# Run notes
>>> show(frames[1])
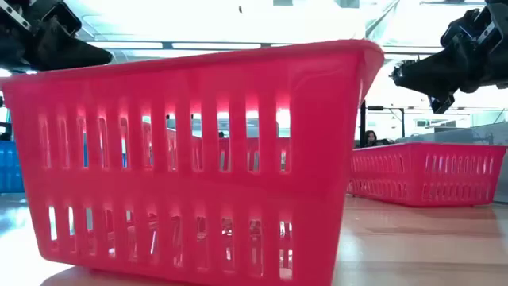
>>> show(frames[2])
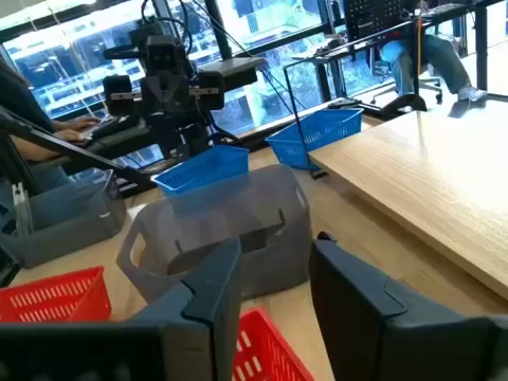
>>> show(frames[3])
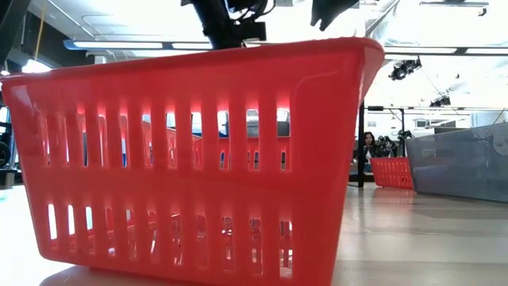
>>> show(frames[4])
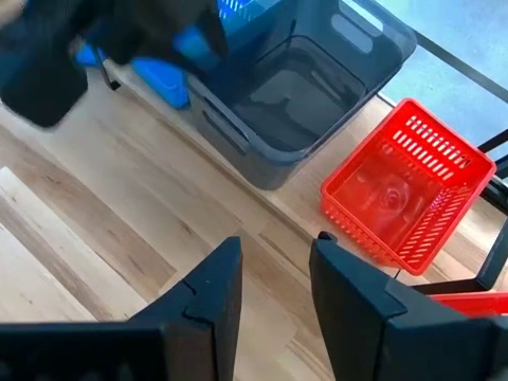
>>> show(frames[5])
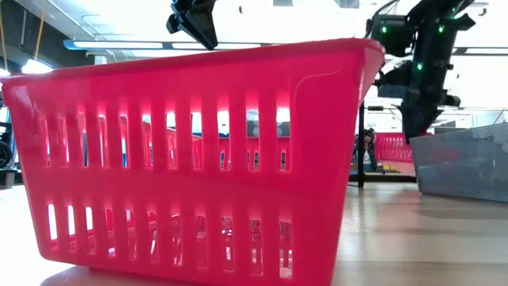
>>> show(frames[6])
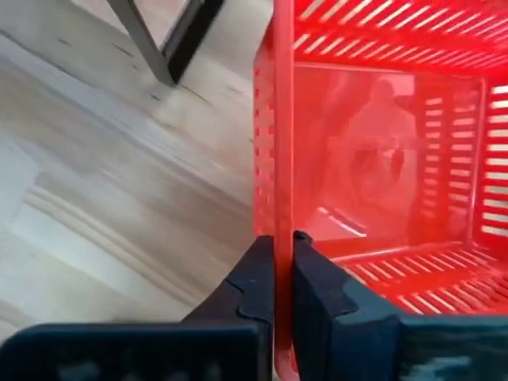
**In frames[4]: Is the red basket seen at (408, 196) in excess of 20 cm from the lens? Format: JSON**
{"answer": true}

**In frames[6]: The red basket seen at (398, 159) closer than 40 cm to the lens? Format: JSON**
{"answer": true}

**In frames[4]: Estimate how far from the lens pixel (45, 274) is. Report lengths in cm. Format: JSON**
{"answer_cm": 34}

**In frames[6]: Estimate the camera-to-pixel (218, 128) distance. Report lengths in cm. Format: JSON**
{"answer_cm": 19}

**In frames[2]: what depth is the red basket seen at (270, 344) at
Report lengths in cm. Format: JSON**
{"answer_cm": 23}

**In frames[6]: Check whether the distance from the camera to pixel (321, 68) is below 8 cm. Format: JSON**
{"answer": false}

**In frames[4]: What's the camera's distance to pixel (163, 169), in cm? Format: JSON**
{"answer_cm": 40}

